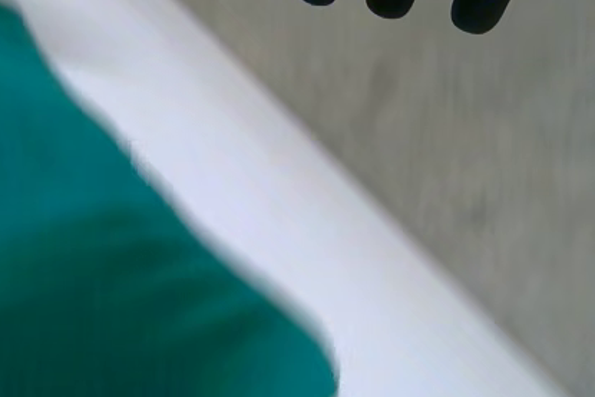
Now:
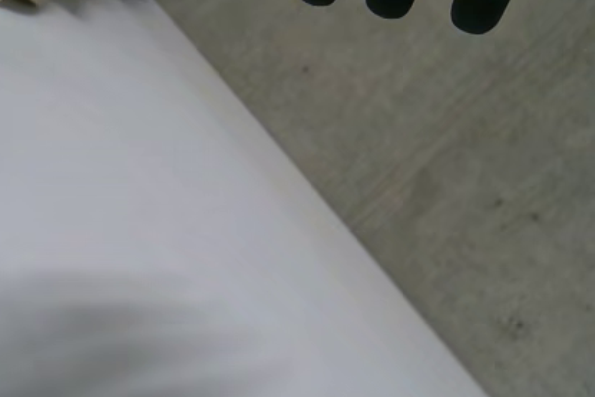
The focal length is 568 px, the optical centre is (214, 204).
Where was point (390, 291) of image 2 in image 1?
[353, 190]
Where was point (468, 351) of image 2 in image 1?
[433, 242]
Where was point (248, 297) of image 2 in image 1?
[194, 206]
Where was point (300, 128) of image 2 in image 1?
[249, 30]
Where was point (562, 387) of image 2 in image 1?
[526, 267]
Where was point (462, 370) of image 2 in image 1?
[428, 261]
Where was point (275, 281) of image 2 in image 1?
[225, 188]
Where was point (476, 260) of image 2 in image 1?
[438, 149]
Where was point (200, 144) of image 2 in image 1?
[137, 52]
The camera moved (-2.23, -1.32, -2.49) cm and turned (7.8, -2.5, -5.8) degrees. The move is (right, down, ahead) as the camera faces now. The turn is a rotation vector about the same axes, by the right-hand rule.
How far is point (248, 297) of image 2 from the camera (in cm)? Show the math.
Same point in image 1: (194, 206)
Lens distortion: small
With the camera's turn undone = (194, 206) rotated by (-7.8, 2.5, 5.8) degrees = (215, 283)
Shift in x = 215 - 248 = -33 px
Pixels from centre = 215 - 214 = 1 px
Depth = (focal length * move right - pixels from centre * move ahead) / shift = (568 * (-2.23) - 1 * (-2.49)) / (-33) = (-1266.64 - (-2.49)) / (-33) = -1264.15 / (-33) = 38.3 cm
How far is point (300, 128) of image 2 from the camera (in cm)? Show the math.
Same point in image 1: (249, 30)
Lens distortion: small
With the camera's turn undone = (249, 30) rotated by (-7.8, 2.5, 5.8) degrees = (286, 117)
Shift in x = 286 - 300 = -14 px
Pixels from centre = 286 - 214 = 72 px
Depth = (focal length * move right - pixels from centre * move ahead) / shift = (568 * (-2.23) - 72 * (-2.49)) / (-14) = (-1266.64 - (-179.28)) / (-14) = -1087.36 / (-14) = 77.7 cm
